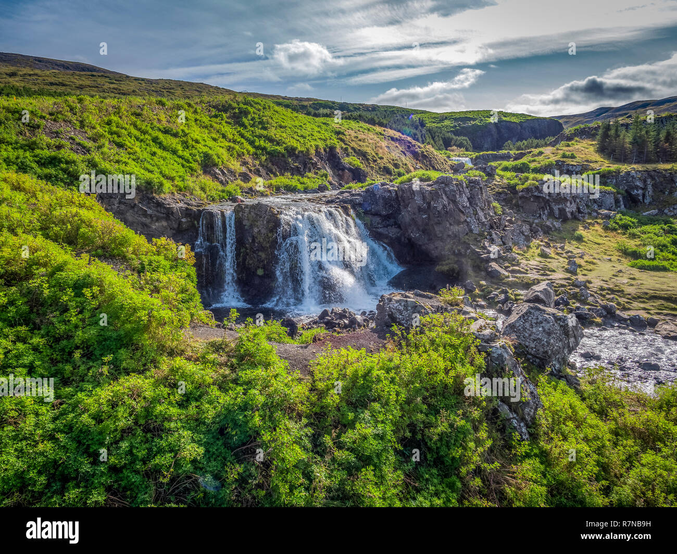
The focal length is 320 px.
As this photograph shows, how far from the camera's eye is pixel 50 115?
22.5 meters

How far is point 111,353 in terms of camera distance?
24.2 ft

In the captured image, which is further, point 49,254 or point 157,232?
point 157,232

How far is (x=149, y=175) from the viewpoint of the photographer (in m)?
23.3

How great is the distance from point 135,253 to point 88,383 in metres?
6.71

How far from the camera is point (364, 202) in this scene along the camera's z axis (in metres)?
30.3

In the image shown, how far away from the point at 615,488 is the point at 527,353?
15.4 ft

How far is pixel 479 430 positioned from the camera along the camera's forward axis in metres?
8.02

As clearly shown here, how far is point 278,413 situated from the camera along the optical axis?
6.66 meters

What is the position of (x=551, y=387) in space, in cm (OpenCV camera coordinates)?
(697, 361, 1037)

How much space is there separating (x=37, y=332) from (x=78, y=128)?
24135 millimetres

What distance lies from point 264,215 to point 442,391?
18.6 meters

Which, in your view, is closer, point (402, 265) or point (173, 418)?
point (173, 418)

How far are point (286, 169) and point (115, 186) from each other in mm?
23582

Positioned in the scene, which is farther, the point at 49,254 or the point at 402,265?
the point at 402,265

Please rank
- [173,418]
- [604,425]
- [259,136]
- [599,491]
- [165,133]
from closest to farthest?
[173,418] → [599,491] → [604,425] → [165,133] → [259,136]

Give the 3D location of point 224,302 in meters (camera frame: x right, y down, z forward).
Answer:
(-7.98, 1.78, 22.14)

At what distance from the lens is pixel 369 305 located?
75.0 feet

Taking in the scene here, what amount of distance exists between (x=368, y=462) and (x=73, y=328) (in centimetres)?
733

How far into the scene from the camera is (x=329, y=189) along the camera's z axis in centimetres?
4119

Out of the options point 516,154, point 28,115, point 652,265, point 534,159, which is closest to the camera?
point 28,115

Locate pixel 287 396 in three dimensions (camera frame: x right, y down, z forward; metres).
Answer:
(-1.13, 2.64, 7.01)

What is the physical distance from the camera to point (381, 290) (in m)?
25.4
